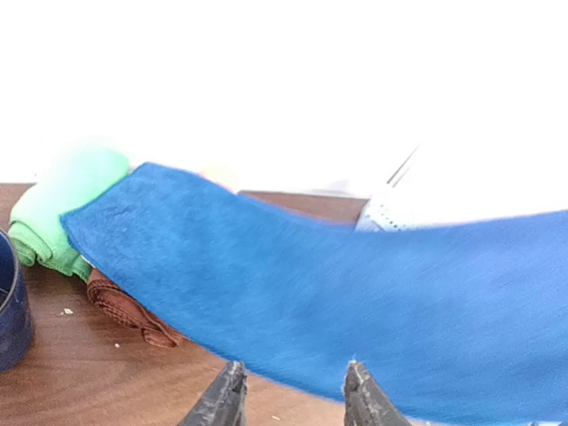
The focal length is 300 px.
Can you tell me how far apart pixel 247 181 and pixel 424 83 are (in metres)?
0.443

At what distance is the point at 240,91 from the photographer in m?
0.387

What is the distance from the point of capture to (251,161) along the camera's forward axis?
0.501 metres

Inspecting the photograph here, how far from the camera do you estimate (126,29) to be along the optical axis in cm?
24.3

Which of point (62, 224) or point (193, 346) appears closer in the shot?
point (62, 224)

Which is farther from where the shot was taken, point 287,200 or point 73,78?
point 287,200

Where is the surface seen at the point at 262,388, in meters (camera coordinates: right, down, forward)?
(-0.028, 0.162, 0.260)

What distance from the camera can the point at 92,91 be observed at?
272 mm

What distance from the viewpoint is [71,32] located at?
0.684 feet

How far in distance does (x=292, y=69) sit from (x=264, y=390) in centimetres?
41.1

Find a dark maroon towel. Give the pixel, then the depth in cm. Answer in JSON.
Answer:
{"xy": [125, 306], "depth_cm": 21.1}

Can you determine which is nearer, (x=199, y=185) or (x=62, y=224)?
(x=62, y=224)

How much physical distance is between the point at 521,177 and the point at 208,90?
2.356 ft

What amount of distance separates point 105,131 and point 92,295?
22.0 centimetres

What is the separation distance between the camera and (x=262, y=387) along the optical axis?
26.1cm

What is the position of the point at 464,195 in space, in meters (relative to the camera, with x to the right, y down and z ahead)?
(0.458, -0.070, 0.698)

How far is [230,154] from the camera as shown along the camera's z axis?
0.464 m

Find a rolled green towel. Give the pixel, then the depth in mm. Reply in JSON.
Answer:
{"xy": [67, 209], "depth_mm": 221}

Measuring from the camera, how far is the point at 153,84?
310 millimetres
